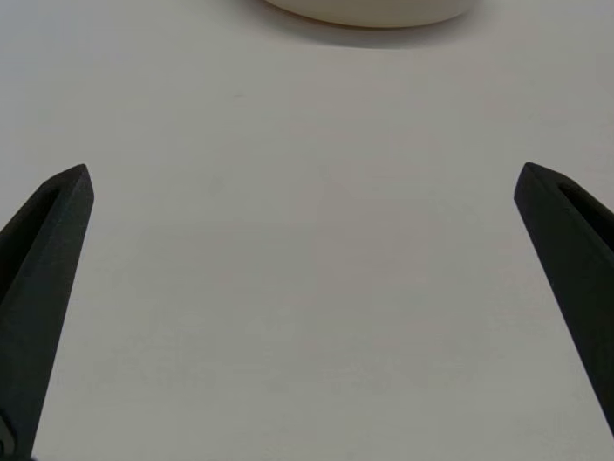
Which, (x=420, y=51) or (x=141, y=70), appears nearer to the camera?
(x=141, y=70)

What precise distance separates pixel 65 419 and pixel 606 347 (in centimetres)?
15.8

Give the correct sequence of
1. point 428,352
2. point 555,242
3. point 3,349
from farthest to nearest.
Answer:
point 428,352
point 555,242
point 3,349

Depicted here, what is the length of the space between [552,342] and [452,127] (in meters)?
0.140

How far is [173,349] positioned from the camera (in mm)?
201

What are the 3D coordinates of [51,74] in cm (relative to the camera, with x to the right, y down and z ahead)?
(-15.3, -9.3, 32.1)

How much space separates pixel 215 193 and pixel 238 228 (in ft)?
0.083

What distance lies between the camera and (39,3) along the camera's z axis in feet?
1.264

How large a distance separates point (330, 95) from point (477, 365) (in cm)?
18.2

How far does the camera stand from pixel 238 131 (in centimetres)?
29.7

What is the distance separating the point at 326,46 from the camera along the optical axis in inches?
14.61

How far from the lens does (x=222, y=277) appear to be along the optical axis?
226 millimetres

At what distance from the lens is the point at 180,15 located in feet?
1.276

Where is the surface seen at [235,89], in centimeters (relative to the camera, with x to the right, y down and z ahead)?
(-4.2, -8.3, 32.5)

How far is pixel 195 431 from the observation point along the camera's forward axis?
0.180 m

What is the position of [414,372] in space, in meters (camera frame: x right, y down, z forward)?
(0.038, 0.050, 0.204)

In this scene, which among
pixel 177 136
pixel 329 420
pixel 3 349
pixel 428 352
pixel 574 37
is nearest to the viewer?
pixel 3 349

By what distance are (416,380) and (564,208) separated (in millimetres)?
115

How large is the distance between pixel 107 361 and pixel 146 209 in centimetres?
7.8

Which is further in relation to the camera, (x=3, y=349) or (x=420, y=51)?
(x=420, y=51)

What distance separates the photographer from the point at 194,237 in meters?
0.240

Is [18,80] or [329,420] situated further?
[18,80]

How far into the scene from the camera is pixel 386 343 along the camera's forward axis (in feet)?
0.694
